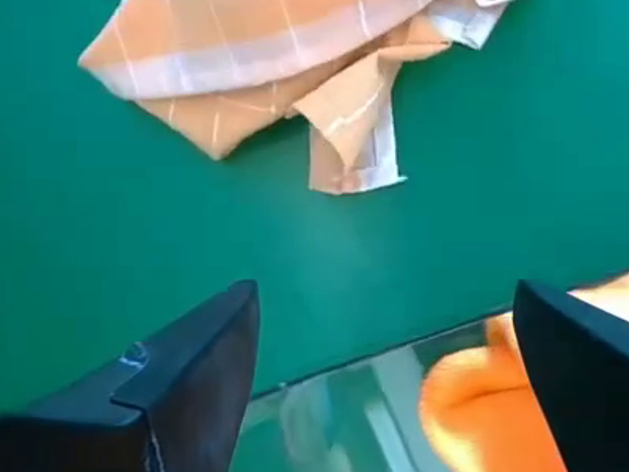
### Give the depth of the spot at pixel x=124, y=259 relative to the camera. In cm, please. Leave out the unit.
32.0

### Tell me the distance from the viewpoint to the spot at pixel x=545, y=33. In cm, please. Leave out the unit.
26.6

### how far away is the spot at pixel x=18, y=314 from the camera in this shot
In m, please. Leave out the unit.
0.336

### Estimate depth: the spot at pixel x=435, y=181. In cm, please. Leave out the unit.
27.7

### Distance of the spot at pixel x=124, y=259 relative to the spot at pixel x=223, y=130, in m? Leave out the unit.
0.102

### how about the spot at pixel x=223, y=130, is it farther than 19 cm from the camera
Yes.

